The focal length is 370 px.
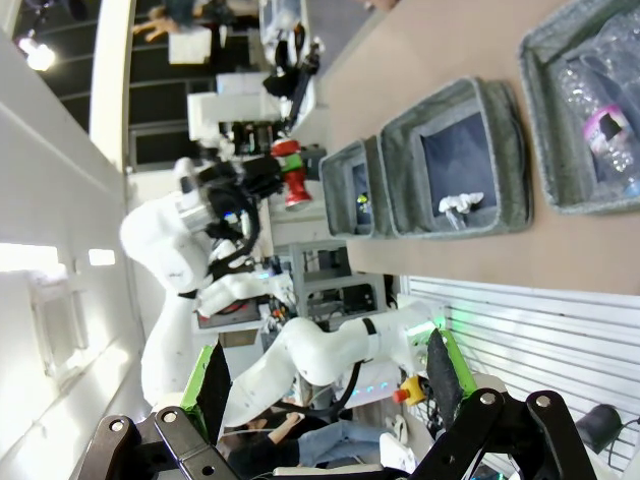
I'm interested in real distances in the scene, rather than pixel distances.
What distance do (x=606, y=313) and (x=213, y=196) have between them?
2.281 ft

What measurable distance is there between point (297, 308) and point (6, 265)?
188.6 centimetres

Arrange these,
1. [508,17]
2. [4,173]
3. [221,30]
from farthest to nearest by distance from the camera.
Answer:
[221,30], [4,173], [508,17]

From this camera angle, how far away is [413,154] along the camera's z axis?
0.72m

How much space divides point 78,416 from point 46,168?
6.602 ft

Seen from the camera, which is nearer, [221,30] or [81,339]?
[81,339]

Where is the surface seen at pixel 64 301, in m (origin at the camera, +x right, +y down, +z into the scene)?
(-2.081, 0.490, 2.514)

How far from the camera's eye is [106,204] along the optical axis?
4.31 meters

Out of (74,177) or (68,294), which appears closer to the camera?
(68,294)

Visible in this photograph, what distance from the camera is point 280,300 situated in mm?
2602

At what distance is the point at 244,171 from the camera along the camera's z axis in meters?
0.60

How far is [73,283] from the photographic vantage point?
279.5cm

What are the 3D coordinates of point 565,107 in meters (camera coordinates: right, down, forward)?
(0.308, -0.169, 0.377)

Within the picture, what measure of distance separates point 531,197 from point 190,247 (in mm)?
562

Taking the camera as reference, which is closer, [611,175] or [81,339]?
[611,175]

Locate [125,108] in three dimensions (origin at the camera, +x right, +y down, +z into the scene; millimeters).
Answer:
(-2974, -2045, 4958)

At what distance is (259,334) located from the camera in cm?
300.8

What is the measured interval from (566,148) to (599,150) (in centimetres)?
8.0

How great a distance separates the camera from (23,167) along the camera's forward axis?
2071mm

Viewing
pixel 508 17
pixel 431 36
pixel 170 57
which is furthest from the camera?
pixel 170 57

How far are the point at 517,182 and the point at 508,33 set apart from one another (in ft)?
0.76

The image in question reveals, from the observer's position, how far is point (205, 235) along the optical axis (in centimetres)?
66.3

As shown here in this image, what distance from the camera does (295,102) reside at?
75.02 inches
